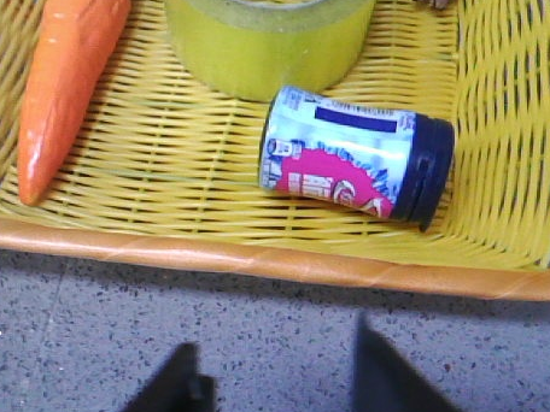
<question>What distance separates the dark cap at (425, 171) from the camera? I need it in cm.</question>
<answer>24.4 cm.</answer>
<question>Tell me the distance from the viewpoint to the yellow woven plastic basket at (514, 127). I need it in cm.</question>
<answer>27.1 cm.</answer>
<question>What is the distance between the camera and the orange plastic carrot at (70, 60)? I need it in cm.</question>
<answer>28.8 cm.</answer>
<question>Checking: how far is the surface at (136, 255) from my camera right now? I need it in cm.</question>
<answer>20.8 cm.</answer>
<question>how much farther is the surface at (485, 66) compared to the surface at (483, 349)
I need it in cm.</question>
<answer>4.5 cm.</answer>
